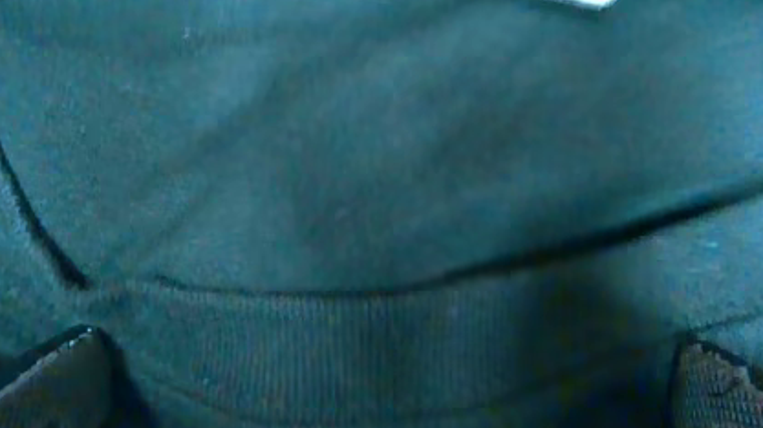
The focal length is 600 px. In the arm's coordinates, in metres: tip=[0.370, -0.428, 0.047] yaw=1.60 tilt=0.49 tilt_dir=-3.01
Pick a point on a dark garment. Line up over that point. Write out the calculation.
Dark garment: pixel (390, 189)
Going straight down, the gripper lands at: (394, 340)
Error right in the picture: about -0.001 m
Error up in the picture: about 0.027 m
Picture right, in the arm's axes = (cos(yaw), sin(yaw)) = (cos(1.60), sin(1.60)) = (-0.029, 1.000)
Picture up, in the arm's axes = (-sin(yaw), cos(yaw)) = (-1.000, -0.029)
Move = error right * picture right + error up * picture up = -0.001 * (-0.029, 1.000) + 0.027 * (-1.000, -0.029) = (-0.027, -0.002) m
New position = tip + move = (0.370, -0.428) + (-0.027, -0.002) = (0.343, -0.430) m
Length of the move = sqrt((-0.027)^2 + (-0.002)^2) = 0.027 m
Lined up already (within 0.02 m)? 0.027 >= 0.02, so no
